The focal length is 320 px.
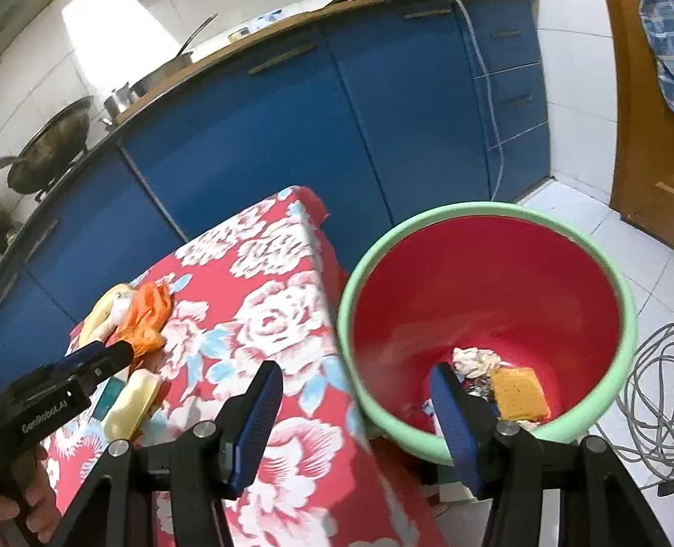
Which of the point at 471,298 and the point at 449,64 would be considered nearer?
the point at 471,298

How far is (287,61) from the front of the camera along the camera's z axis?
0.526 metres

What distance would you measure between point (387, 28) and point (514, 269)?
24.12 inches

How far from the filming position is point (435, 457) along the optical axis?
15.5 cm

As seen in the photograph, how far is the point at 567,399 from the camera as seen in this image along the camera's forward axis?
276 mm

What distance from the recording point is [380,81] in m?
0.619

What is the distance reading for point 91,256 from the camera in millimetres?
545

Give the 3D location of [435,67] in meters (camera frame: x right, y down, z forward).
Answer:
(0.235, -0.522, 0.640)

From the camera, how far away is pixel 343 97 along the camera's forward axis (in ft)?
2.009

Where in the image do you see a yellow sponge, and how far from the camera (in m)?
[519,393], 0.330 m

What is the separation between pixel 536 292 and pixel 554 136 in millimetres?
1017

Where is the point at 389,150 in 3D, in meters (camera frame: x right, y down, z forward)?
(0.125, -0.304, 0.723)

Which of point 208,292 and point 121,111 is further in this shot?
point 121,111

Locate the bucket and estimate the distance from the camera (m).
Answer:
[616, 280], 0.167 m

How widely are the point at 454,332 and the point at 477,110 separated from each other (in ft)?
2.285

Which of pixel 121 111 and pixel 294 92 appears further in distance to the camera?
pixel 121 111

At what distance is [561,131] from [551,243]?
3.315 ft

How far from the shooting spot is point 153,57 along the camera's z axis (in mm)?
731

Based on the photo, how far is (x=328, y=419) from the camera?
18.1 centimetres
